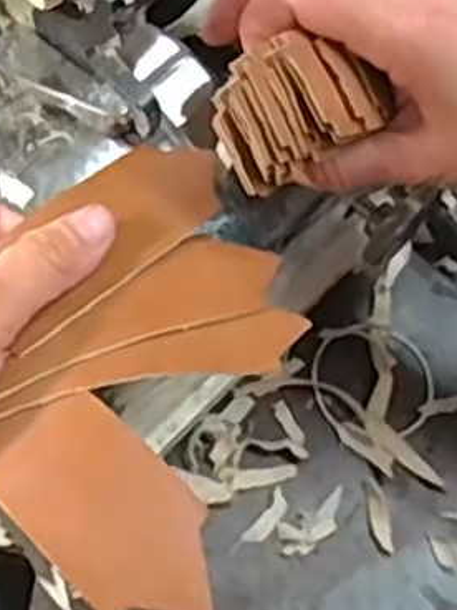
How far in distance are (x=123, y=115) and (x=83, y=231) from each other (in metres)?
0.053

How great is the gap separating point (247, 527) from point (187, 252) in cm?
16.0

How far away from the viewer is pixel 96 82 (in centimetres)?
34.6

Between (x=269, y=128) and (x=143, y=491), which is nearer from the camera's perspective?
(x=143, y=491)

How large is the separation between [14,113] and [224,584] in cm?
21.2

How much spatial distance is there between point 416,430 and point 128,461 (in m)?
0.221

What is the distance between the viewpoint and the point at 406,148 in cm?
33.5

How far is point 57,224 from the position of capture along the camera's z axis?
307 millimetres

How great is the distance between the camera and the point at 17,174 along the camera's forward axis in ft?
1.128

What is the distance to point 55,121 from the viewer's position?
0.352 metres

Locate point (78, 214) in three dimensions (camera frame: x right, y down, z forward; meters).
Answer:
(-0.046, -0.028, 0.313)

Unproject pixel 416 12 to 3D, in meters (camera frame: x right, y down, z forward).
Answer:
(0.058, -0.090, 0.313)

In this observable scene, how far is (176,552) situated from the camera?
10.53 inches

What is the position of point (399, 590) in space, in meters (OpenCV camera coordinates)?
(0.071, 0.117, 0.442)

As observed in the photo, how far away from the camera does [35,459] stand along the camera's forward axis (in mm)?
272

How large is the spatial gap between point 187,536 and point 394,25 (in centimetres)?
16.3

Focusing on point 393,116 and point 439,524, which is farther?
point 439,524

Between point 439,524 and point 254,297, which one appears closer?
point 254,297

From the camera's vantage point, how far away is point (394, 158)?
1.106 feet

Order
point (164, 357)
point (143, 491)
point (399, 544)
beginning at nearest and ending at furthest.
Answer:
1. point (143, 491)
2. point (164, 357)
3. point (399, 544)

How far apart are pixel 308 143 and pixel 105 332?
8.6cm

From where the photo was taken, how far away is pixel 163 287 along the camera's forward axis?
317 mm

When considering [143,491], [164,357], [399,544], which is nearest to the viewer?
[143,491]
